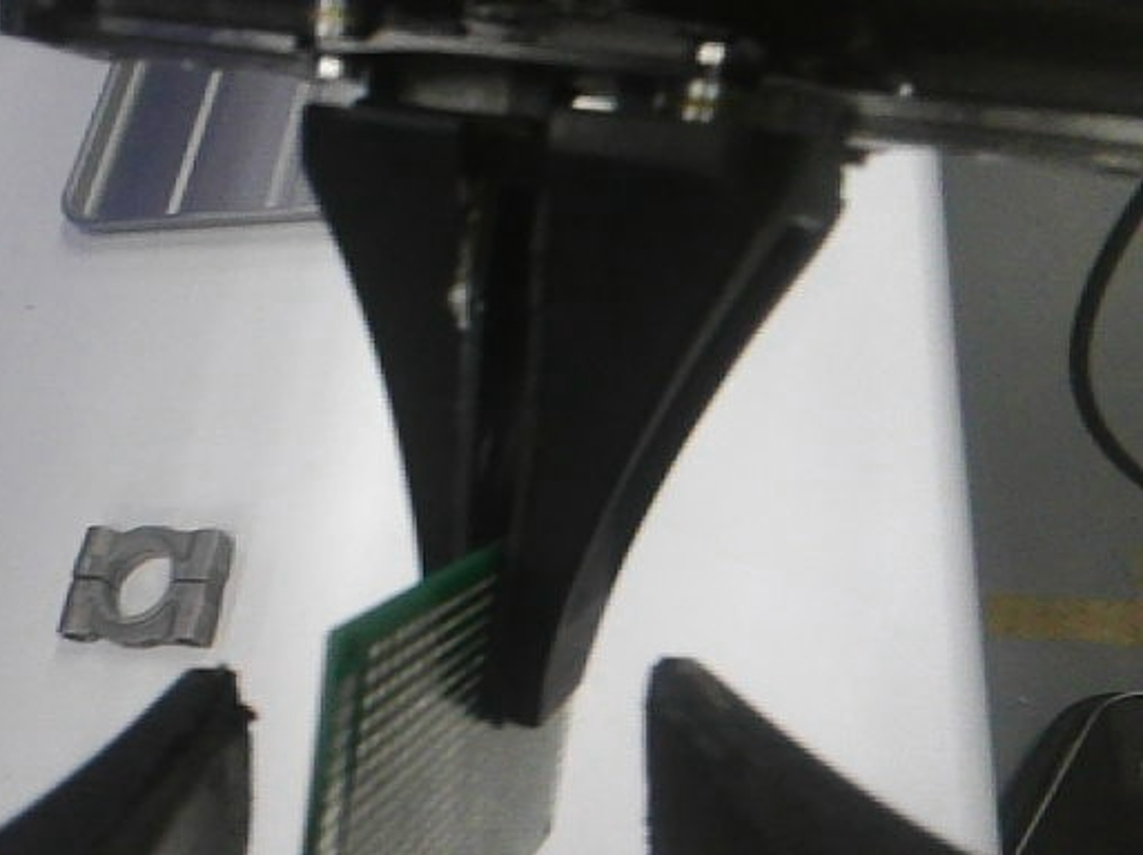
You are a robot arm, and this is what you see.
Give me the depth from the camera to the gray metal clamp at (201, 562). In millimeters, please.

345 millimetres

